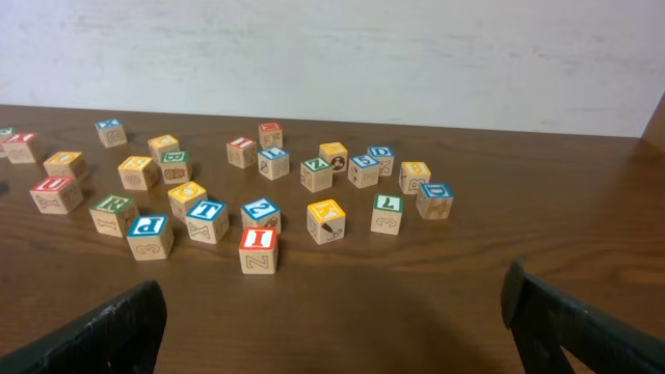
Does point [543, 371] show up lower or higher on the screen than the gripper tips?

lower

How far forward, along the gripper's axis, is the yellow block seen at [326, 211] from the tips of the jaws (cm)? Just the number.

22.3

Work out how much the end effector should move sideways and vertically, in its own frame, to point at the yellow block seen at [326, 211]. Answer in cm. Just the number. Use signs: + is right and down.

(-0.4, 9.1)

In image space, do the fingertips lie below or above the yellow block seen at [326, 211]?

below

